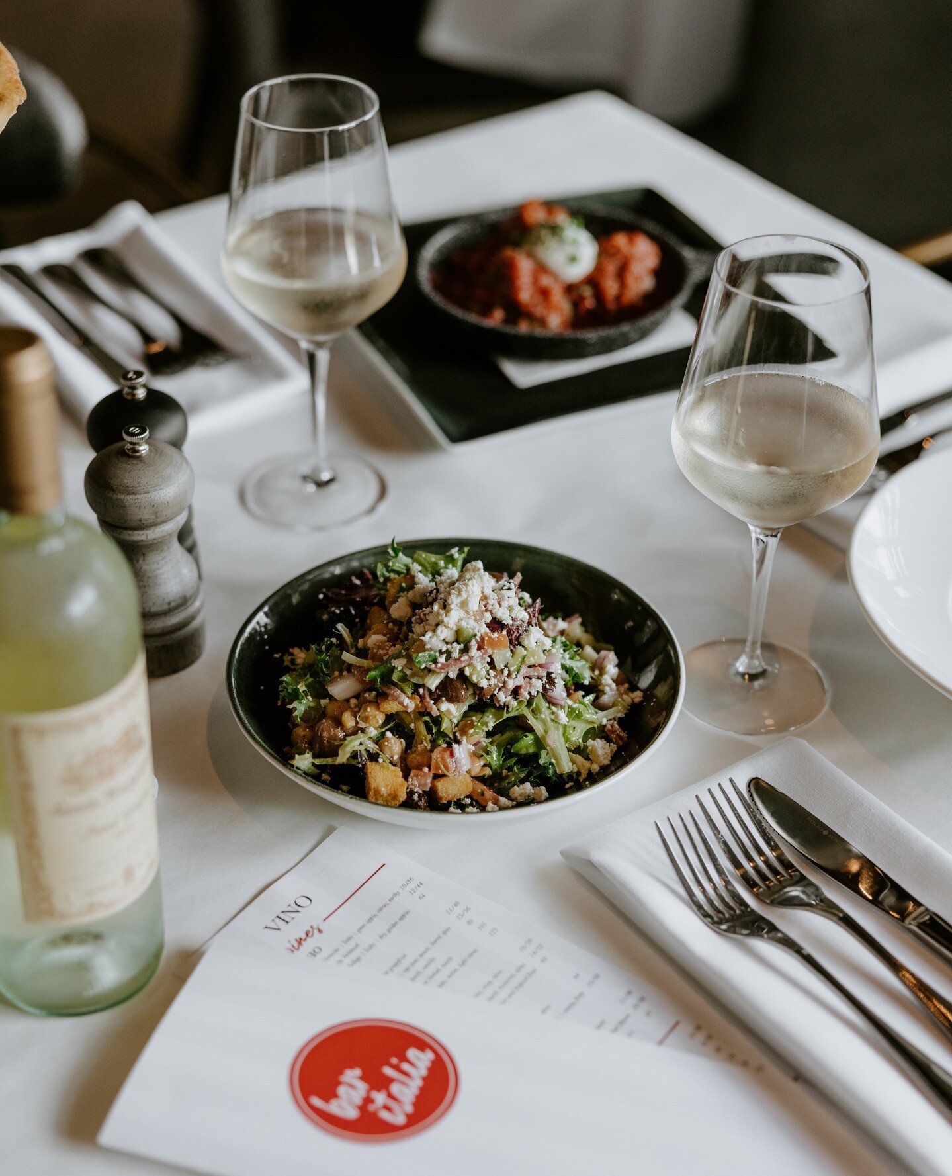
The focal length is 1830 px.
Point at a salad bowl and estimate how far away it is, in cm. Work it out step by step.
Location: (541, 580)
Opposite edges: (227, 672), (678, 654)
Size in the image = √((678 − 227)² + (672 − 654)²) = 451 px
Physical size ≈ 20.1 cm
Distance = focal length × physical size ÷ size in the image = 1830 × 20.1 ÷ 451 = 81.6 cm
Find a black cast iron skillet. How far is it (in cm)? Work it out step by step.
Location: (567, 341)
Opposite edges: (420, 290), (709, 275)
Size in the image = √((709 − 420)² + (290 − 275)²) = 289 px
Physical size ≈ 17.3 cm
Distance = focal length × physical size ÷ size in the image = 1830 × 17.3 ÷ 289 = 109.5 cm
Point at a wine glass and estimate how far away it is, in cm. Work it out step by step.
Location: (773, 443)
Opposite edges: (749, 732), (794, 239)
Size in the image = √((794 − 749)² + (732 − 239)²) = 495 px
Physical size ≈ 20.7 cm
Distance = focal length × physical size ÷ size in the image = 1830 × 20.7 ÷ 495 = 76.5 cm
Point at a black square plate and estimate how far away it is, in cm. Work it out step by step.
Location: (477, 375)
Opposite edges: (399, 379), (703, 294)
Size in the image = √((703 − 399)² + (379 − 294)²) = 316 px
Physical size ≈ 17.9 cm
Distance = focal length × physical size ÷ size in the image = 1830 × 17.9 ÷ 316 = 103.7 cm
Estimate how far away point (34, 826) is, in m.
0.620
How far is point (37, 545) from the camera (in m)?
0.597
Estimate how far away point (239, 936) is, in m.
0.716
